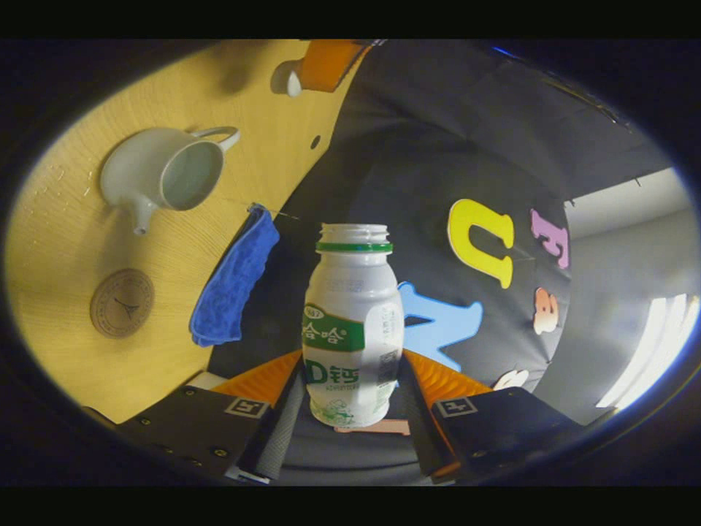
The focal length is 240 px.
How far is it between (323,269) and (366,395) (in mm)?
82

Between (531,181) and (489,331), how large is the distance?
0.729 metres

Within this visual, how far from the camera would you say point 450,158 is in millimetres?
733

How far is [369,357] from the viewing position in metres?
0.110

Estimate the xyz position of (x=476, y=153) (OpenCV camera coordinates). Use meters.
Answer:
(0.473, -0.485, 0.734)

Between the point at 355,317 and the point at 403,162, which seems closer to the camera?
the point at 355,317

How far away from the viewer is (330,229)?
0.381ft

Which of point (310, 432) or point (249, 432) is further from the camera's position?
point (310, 432)

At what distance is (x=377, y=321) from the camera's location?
112mm

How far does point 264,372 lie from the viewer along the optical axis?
0.106 metres

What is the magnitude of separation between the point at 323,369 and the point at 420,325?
1.719ft

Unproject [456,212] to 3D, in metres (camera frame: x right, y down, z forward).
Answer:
(0.333, -0.187, 0.700)

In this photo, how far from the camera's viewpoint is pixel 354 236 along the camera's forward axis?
11.2 cm

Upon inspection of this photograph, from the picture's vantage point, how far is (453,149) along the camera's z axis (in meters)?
0.733

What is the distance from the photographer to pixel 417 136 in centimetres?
72.5

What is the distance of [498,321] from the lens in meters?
0.620

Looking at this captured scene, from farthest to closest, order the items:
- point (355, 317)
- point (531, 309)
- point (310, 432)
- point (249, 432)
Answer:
point (531, 309) → point (310, 432) → point (355, 317) → point (249, 432)

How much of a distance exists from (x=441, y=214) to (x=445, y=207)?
0.036m

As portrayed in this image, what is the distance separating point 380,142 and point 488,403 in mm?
834

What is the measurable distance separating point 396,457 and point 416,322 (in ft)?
1.408

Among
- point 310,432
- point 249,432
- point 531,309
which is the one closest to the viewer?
point 249,432

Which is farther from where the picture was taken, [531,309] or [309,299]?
[531,309]

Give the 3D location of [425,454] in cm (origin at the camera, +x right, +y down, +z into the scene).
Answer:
(3.0, 8.1, 5.9)
